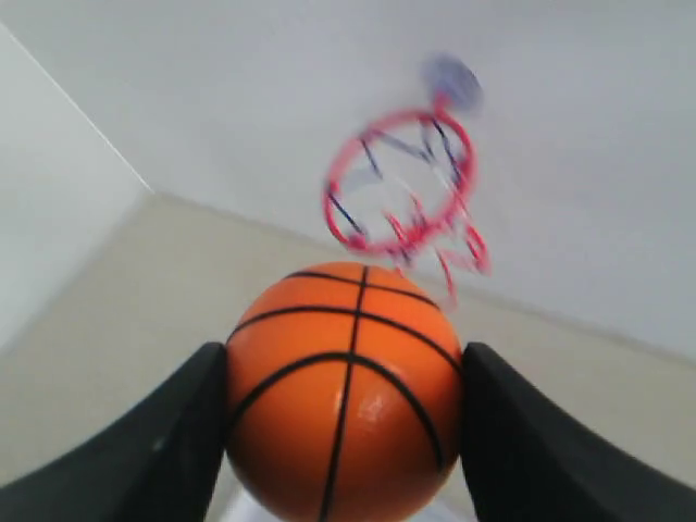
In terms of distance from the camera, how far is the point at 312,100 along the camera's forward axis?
1.501 feet

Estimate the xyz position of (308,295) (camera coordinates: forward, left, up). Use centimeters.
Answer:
(11.3, 0.8, -1.2)

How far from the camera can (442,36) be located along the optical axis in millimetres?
329

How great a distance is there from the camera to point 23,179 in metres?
0.809

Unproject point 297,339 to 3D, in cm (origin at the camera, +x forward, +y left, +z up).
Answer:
(10.3, 0.9, -1.9)

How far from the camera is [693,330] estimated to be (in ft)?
1.280

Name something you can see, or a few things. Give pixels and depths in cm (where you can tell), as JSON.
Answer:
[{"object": "hoop", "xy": [400, 185]}, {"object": "orange ball", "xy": [344, 388], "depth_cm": 9.5}]

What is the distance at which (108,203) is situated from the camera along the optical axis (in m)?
0.921

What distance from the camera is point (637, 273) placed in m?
0.380

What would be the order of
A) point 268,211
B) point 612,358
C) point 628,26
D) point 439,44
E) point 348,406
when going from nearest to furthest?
point 348,406
point 628,26
point 439,44
point 612,358
point 268,211

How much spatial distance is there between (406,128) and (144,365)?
1.562ft

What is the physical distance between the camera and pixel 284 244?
715mm

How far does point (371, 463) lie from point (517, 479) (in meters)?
0.030

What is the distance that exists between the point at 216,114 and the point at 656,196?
433 mm

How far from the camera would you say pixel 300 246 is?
69.6 cm

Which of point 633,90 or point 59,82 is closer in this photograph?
point 633,90

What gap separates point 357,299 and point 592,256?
1.096 ft

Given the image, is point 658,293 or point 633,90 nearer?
point 633,90
